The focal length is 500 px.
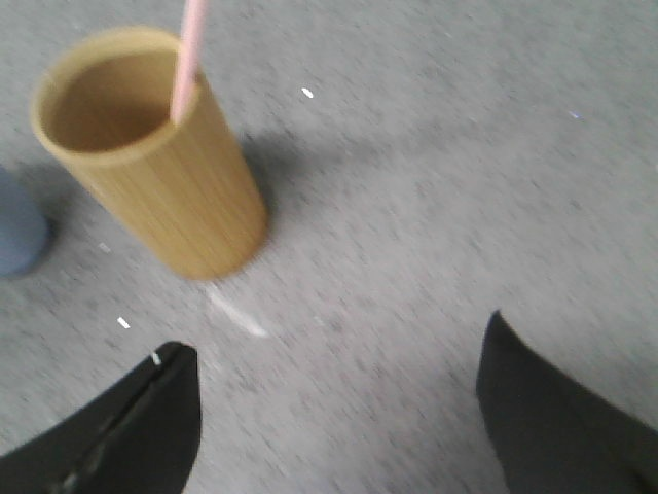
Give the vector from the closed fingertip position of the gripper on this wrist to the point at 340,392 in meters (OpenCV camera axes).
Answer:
(0.006, 0.058, 0.175)

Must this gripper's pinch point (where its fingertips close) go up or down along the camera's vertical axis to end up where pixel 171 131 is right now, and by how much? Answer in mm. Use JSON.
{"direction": "up", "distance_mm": 77}

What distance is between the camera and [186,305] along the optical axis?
33.0 cm

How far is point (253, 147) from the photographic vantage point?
0.383 metres

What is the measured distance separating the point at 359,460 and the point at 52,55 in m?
0.435

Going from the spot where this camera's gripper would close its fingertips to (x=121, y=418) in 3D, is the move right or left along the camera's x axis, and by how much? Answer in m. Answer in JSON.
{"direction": "left", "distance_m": 0.035}

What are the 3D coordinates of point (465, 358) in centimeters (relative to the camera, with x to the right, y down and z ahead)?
(8.0, 7.0, 29.0)

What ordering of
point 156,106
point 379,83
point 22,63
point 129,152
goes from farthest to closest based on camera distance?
point 22,63 > point 379,83 > point 156,106 > point 129,152

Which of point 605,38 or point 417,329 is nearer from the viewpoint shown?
point 417,329

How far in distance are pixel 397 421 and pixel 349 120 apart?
21.6 cm

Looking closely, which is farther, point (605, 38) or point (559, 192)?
point (605, 38)

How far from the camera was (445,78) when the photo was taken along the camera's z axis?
38.9cm

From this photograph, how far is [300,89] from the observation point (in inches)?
15.93

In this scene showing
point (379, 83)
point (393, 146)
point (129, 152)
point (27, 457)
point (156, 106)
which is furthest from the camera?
point (379, 83)

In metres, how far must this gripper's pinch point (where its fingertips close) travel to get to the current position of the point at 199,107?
0.161

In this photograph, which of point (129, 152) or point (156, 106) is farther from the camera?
point (156, 106)

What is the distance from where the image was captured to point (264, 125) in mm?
392

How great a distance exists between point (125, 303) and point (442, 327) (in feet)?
0.674

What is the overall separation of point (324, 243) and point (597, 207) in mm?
175

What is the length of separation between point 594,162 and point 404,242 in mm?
137

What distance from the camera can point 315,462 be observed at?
0.276 meters

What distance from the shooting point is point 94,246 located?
0.362 metres

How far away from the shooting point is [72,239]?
36.8cm

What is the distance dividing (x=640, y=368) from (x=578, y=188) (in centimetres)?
11.6

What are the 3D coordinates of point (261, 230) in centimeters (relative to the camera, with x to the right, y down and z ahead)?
(-4.3, -0.3, 33.8)

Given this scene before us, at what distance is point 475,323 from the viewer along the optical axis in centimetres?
29.8

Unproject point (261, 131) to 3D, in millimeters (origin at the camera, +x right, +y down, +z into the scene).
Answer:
(-49, -80, 390)
